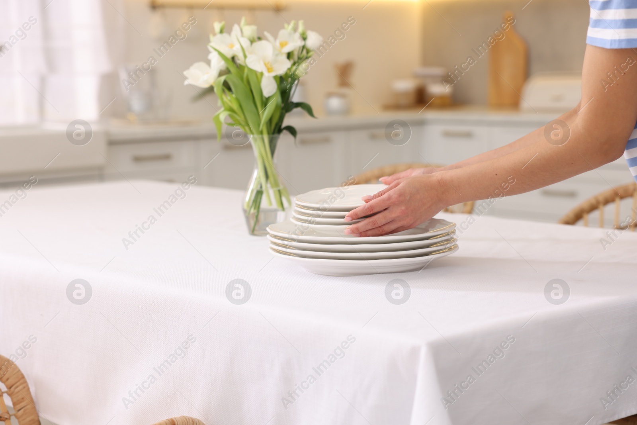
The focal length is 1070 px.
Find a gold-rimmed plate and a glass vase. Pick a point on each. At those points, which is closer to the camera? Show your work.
Gold-rimmed plate: at (365, 264), depth ≈ 143.5 cm
Glass vase: at (264, 188), depth ≈ 173.7 cm
Compare the depths: 143.5 < 173.7
Answer: gold-rimmed plate
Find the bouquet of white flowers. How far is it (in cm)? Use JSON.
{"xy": [258, 94], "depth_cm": 169.1}
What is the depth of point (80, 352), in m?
1.501
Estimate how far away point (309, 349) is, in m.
1.294
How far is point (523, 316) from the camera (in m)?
1.290
